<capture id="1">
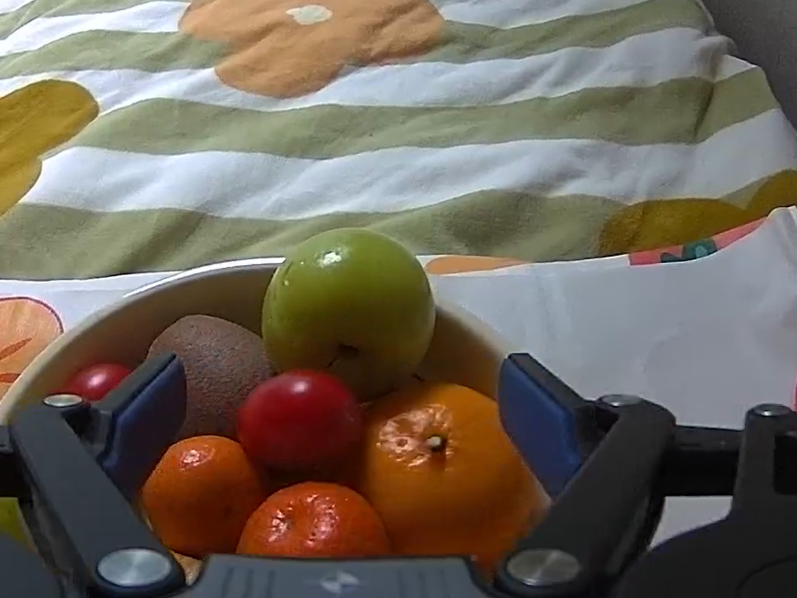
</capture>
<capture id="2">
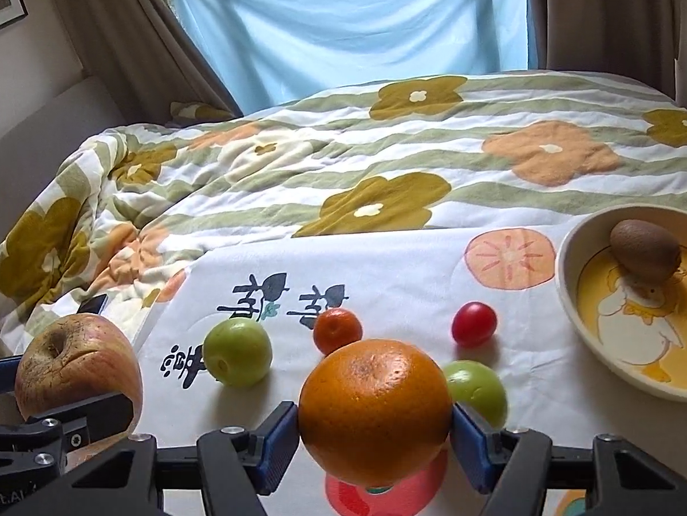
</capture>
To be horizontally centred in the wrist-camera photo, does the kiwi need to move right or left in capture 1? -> right
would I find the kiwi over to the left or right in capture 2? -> right
